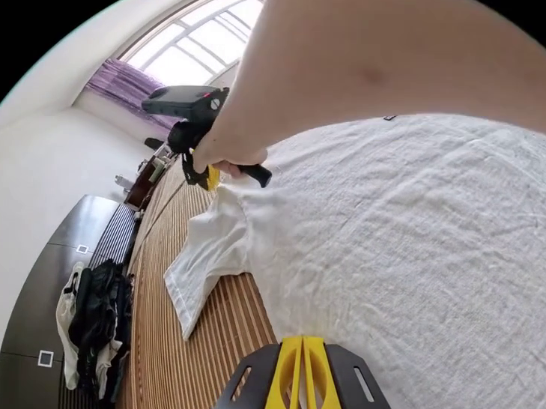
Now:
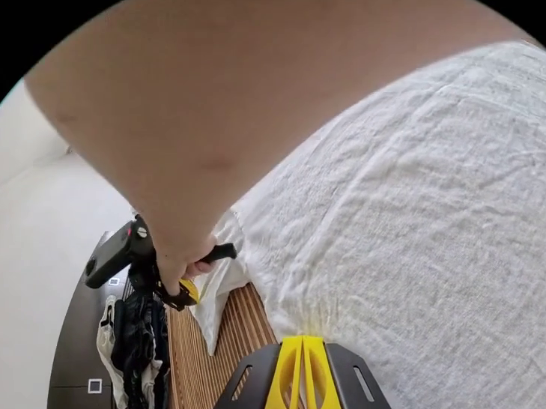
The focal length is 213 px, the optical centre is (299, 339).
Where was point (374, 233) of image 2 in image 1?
[395, 251]
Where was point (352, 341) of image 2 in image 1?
[361, 346]
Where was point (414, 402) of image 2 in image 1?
[418, 405]
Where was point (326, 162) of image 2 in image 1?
[352, 175]
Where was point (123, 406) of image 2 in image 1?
[72, 385]
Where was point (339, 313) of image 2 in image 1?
[350, 318]
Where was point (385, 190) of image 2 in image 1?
[409, 216]
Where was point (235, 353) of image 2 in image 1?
[217, 341]
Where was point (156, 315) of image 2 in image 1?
[122, 292]
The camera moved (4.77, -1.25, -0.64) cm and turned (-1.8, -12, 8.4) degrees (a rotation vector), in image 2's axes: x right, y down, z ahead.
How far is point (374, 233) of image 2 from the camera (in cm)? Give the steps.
Match in image 1: (395, 251)
Lens distortion: too large to triangulate
Estimated depth ≈ 16.1 cm
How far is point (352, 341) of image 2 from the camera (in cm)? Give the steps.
Match in image 1: (361, 346)
Lens distortion: small
With the camera's turn undone = (361, 346) rotated by (1.8, 12, -8.4) degrees = (413, 326)
Parallax in x = 413 - 352 = 61 px
Pixels from centre = 413 - 299 = 114 px
Depth = (focal length · move right - pixels from centre · move ahead) / parallax = (213 · 4.77 - 114 · (-0.64)) / 61 = (1016.01 - (-72.96)) / 61 = 1088.97 / 61 = 17.9 cm
